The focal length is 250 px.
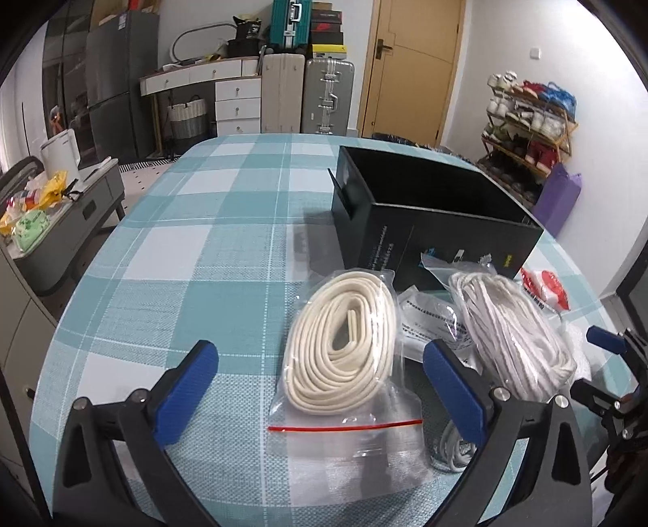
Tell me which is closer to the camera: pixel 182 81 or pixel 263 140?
pixel 263 140

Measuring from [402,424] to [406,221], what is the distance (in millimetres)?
119

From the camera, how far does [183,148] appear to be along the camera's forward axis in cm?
158.0

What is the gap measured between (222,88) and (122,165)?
110.4 cm

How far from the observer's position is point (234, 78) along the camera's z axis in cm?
129.8

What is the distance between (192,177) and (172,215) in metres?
0.106

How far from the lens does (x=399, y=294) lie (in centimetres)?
17.7

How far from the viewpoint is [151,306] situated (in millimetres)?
151

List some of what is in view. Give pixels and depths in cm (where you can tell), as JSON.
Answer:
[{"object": "black box", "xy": [438, 231], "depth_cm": 14.9}, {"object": "bagged cream cord", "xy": [344, 345]}]

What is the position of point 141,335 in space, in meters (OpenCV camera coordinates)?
(-0.124, 0.045, 0.134)

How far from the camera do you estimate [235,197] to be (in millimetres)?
271

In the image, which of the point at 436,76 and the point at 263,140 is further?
the point at 436,76

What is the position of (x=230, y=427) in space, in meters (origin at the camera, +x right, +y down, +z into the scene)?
(-0.049, 0.083, 0.105)

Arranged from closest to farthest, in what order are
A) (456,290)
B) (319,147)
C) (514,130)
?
1. (456,290)
2. (319,147)
3. (514,130)

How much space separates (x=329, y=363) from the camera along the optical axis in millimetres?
119

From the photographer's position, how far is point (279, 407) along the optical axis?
0.118m

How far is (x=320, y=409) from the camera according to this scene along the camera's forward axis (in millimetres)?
108

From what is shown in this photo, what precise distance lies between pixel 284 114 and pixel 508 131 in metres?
1.651
